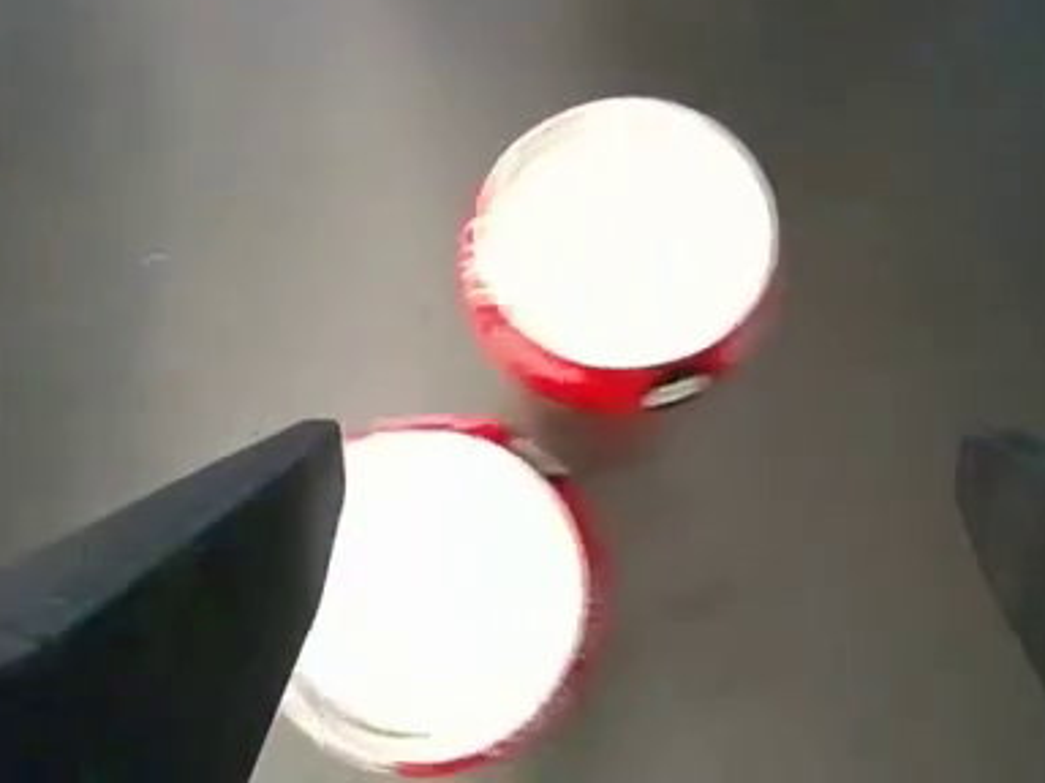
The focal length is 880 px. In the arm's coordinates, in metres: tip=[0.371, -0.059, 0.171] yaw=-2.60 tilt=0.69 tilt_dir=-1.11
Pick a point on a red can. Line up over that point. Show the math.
Red can: at (619, 248)
Going straight down, the gripper lands at: (592, 551)
Error right in the picture: about -0.002 m
Error up in the picture: about 0.048 m
Picture right, in the arm's axes = (cos(yaw), sin(yaw)) = (cos(-2.60), sin(-2.60)) = (-0.857, -0.516)
Picture up, in the arm's axes = (-sin(yaw), cos(yaw)) = (0.516, -0.857)
Move = error right * picture right + error up * picture up = -0.002 * (-0.857, -0.516) + 0.048 * (0.516, -0.857) = (0.026, -0.040) m
Target = tip + move = (0.371, -0.059) + (0.026, -0.040) = (0.397, -0.099) m
Distance to move = sqrt(0.026^2 + (-0.040)^2) = 0.048 m
Lined up already (within 0.02 m)? 0.048 >= 0.02, so no
